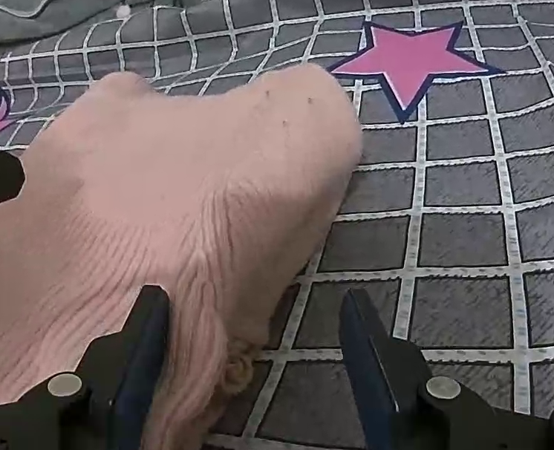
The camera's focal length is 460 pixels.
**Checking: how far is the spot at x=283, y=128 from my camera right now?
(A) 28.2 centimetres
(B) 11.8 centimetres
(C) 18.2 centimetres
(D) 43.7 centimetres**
(C) 18.2 centimetres

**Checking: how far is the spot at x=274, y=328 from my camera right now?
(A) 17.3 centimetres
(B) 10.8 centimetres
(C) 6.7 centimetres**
(A) 17.3 centimetres

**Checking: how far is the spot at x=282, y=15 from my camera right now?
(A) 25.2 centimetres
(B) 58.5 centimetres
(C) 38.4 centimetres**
(C) 38.4 centimetres

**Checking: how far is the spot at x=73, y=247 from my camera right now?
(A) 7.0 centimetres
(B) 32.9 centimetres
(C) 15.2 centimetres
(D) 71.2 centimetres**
(C) 15.2 centimetres

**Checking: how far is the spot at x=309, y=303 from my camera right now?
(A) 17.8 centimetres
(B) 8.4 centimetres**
(A) 17.8 centimetres

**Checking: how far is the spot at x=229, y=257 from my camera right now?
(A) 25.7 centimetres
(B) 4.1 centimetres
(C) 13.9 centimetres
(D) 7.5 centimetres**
(C) 13.9 centimetres

